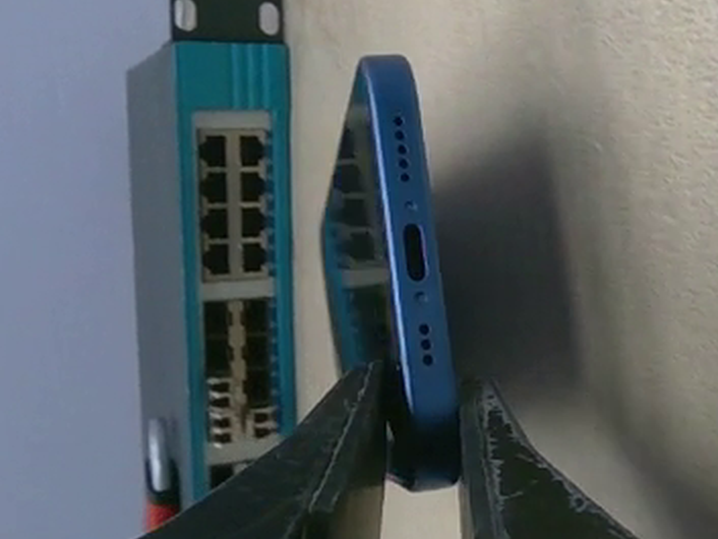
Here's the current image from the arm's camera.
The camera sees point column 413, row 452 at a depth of 5.1 inches.
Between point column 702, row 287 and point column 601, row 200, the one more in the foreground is point column 702, row 287.
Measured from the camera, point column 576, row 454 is 6.1 inches away.
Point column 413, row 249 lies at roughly 5.2 inches from the camera.
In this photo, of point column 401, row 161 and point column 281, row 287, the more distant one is point column 281, row 287.
